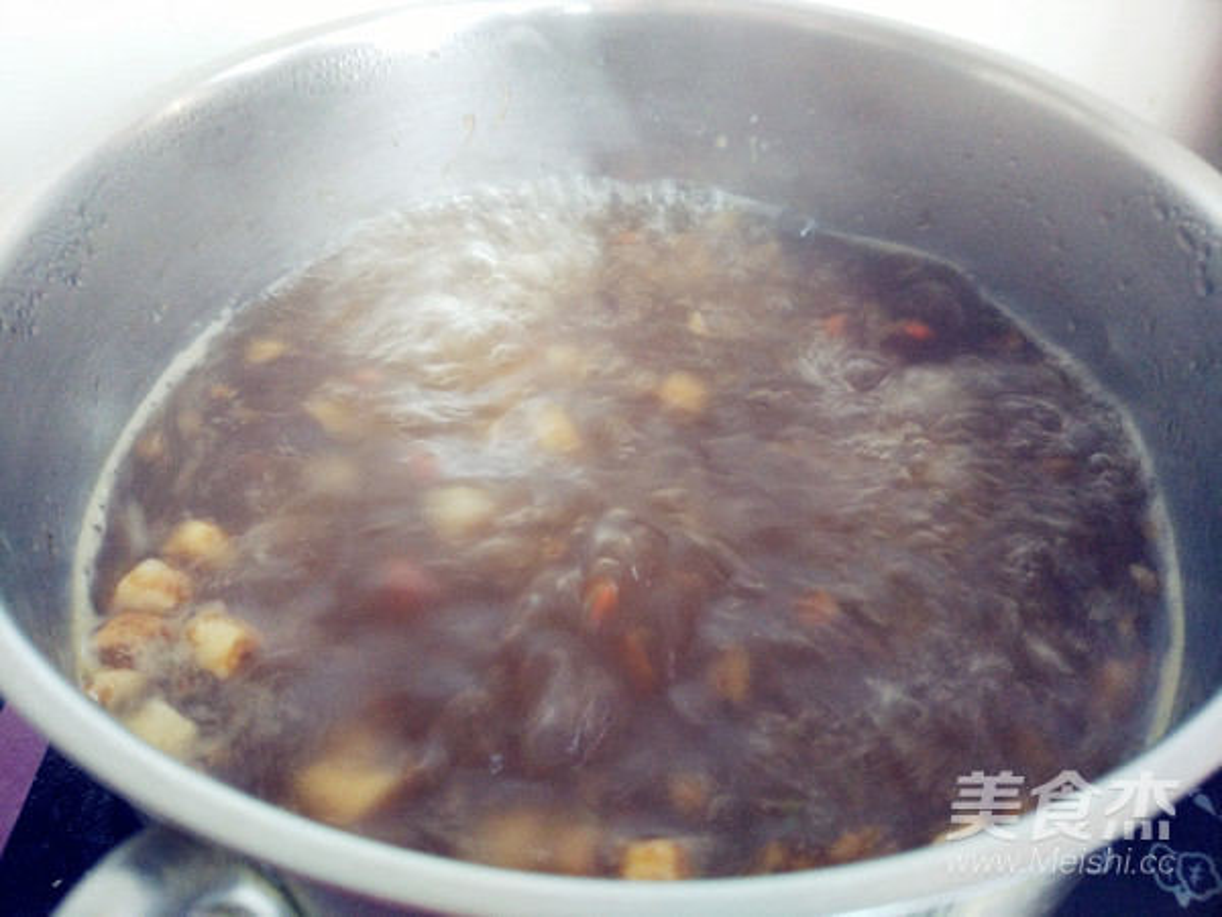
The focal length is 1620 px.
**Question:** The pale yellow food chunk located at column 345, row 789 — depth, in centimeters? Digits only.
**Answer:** 26

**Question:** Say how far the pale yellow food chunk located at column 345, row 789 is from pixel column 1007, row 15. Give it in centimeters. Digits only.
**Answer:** 24

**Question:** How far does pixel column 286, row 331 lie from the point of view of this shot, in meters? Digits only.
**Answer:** 0.36

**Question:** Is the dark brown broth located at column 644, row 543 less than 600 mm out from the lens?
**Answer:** Yes.

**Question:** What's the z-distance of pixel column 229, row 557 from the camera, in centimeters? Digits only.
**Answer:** 31

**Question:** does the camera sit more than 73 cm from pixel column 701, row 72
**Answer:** No.

